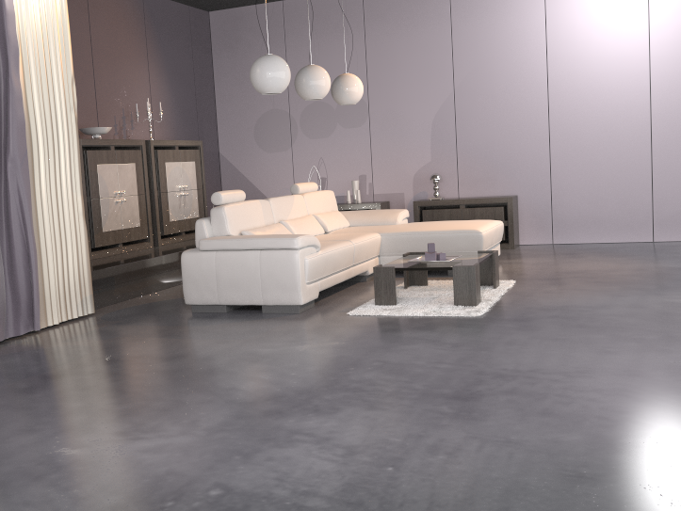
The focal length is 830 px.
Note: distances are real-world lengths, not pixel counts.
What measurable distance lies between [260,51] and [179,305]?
15.4 feet

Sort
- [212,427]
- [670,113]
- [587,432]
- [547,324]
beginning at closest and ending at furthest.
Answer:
[587,432] < [212,427] < [547,324] < [670,113]

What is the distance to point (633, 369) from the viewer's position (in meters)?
3.82

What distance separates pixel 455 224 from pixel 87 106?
12.1ft

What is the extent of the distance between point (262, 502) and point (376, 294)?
3.37 m

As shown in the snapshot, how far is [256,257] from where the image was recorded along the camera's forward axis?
5.75 metres

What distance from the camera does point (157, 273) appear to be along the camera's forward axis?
7.24 metres

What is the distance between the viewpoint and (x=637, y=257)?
7.72 meters

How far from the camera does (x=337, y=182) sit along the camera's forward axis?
9961mm

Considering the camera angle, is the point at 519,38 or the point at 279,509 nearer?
the point at 279,509

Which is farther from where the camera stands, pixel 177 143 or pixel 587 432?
pixel 177 143

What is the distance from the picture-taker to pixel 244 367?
13.9 ft

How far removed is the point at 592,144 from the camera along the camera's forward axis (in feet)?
29.4

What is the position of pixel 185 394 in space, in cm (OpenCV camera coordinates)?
(-71, 63, 375)

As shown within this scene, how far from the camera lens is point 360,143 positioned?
9.81m

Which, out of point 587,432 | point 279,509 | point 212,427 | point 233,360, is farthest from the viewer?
point 233,360

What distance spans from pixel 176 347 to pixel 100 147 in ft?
11.6

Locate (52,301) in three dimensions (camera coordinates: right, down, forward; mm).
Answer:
(-2004, 321, 5692)

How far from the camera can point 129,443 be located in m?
3.09

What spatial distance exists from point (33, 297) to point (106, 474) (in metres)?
2.79

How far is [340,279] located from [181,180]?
309 centimetres

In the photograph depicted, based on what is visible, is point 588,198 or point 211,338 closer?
point 211,338

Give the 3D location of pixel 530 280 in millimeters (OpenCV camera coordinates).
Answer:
(1486, 199, 6645)
